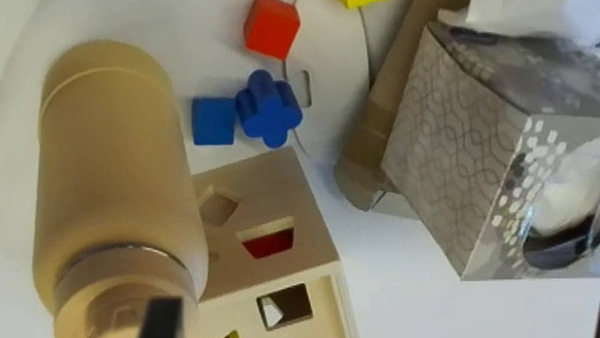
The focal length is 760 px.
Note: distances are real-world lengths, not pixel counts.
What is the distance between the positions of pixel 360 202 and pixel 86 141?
0.816 feet

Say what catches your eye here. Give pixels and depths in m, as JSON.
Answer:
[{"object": "tissue box", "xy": [548, 164], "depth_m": 0.440}, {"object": "wooden box", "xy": [263, 271], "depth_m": 0.488}, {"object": "tan bottle", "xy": [113, 164], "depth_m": 0.393}, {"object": "blue square", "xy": [213, 119], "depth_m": 0.544}]

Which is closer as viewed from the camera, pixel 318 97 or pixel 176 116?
pixel 176 116

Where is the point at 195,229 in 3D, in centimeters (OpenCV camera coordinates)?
(-5.4, 3.1, 38.7)

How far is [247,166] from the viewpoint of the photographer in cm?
58.3

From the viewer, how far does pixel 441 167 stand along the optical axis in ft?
1.632

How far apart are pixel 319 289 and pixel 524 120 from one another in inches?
6.87

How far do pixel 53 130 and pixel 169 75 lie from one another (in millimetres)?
116

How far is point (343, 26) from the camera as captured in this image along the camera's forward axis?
554 mm

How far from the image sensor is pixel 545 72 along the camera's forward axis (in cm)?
48.2

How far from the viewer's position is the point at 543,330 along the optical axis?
801 millimetres

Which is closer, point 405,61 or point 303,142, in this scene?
point 405,61

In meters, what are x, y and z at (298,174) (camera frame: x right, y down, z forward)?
(-0.001, 0.005, 0.559)

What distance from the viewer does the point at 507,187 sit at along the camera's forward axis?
1.453 ft

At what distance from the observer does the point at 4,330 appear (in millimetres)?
625

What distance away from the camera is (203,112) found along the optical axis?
54.0 centimetres

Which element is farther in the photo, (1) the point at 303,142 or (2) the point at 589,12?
(1) the point at 303,142
